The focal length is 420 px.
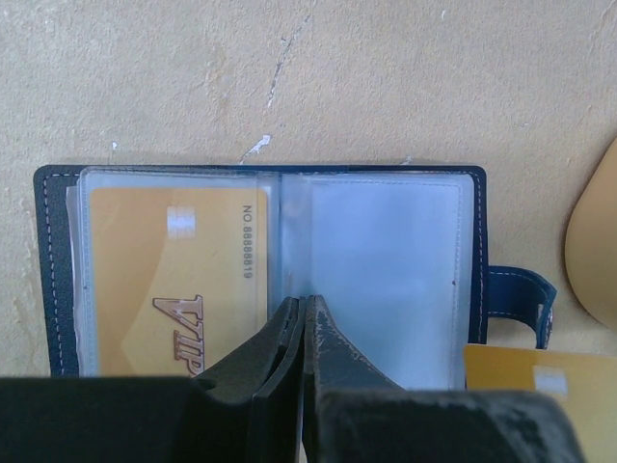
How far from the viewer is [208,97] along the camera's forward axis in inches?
5.68

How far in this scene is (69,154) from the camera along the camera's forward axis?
5.43 inches

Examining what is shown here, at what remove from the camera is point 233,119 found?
5.76 inches

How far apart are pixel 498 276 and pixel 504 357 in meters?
0.045

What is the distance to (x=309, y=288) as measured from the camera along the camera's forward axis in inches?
5.76

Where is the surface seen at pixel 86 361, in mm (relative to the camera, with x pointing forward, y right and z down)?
(137, -72, 42)

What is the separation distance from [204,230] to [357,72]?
0.080m

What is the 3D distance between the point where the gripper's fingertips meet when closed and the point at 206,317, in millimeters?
34

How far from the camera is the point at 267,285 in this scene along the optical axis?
14.2cm

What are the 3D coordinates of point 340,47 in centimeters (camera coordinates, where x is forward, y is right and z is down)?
(15.1, 1.2, -6.7)

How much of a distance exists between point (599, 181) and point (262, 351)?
0.154m

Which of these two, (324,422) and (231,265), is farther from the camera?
(231,265)

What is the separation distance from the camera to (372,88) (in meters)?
0.154

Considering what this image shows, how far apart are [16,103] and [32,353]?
81 millimetres

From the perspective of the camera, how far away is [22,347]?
13.9 cm

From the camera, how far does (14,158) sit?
0.135 meters

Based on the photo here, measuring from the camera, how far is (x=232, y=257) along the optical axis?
138 millimetres

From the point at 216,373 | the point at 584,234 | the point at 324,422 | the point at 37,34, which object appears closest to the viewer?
the point at 324,422

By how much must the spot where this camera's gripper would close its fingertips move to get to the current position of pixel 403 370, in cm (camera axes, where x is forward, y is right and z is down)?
(0.2, 3.6, 2.5)

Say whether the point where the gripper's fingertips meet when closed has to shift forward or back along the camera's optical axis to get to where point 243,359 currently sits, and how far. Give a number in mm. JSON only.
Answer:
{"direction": "back", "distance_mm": 61}

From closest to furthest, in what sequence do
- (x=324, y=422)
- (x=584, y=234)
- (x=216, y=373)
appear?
(x=324, y=422) → (x=216, y=373) → (x=584, y=234)

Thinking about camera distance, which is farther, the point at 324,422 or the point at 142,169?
the point at 142,169

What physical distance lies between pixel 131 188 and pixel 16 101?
0.046 m

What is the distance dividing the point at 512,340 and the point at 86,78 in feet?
0.624

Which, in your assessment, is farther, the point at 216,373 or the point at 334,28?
the point at 334,28

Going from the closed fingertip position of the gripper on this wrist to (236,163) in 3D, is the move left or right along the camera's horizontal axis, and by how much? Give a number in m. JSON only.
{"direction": "left", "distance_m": 0.024}

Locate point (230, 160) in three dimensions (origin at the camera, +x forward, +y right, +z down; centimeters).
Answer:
(14.7, -2.7, -2.5)
